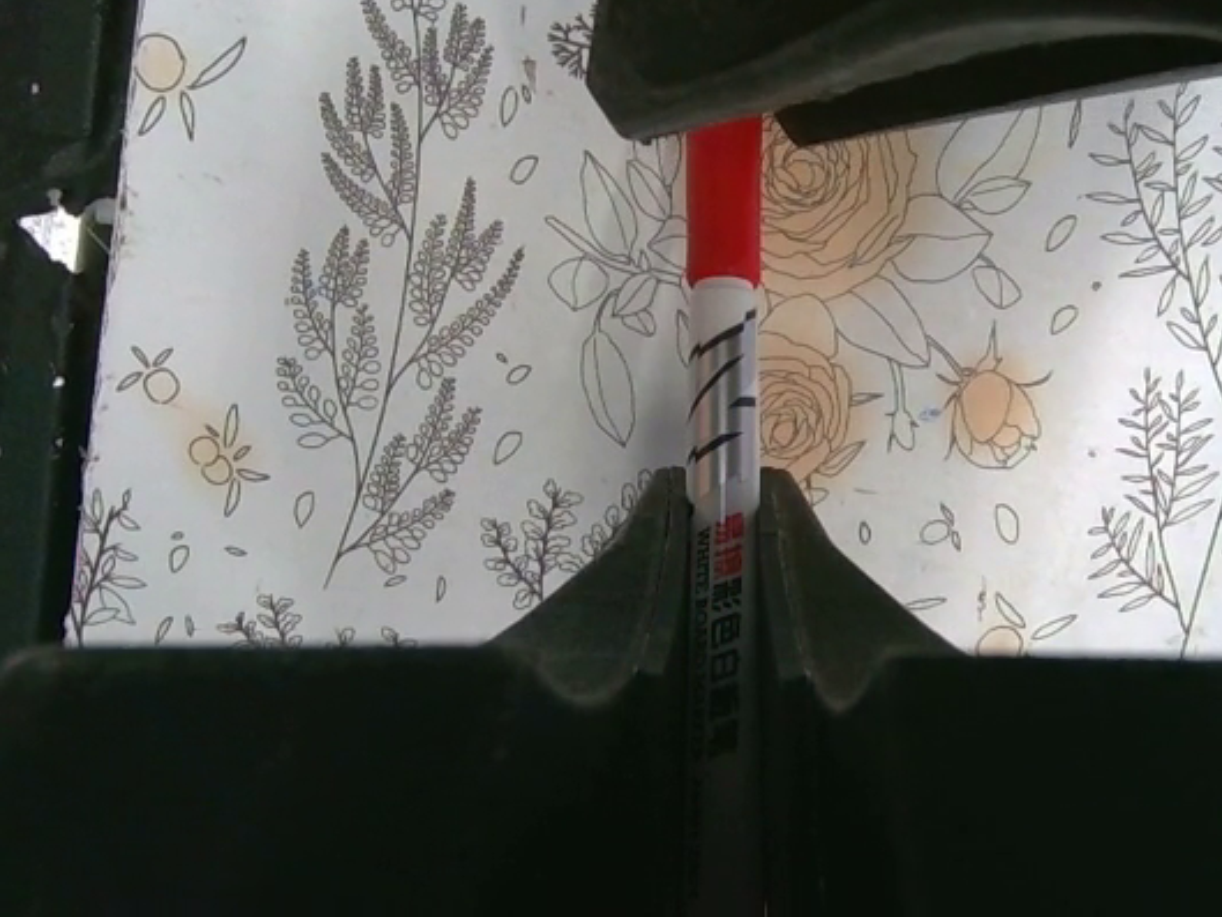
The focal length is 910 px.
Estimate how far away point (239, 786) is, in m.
0.030
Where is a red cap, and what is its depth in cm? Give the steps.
Position in the image: (724, 153)
Edges: (687, 202), (758, 202)
Apparent span = 758 - 687 = 71 px
True span ~ 1.0 cm
Distance = focal length * true span / apparent span = 910 * 1.0 / 71 = 12.8 cm
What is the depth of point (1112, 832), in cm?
2.9
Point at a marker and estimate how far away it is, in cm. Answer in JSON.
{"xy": [724, 848], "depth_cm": 9.8}
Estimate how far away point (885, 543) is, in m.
0.169
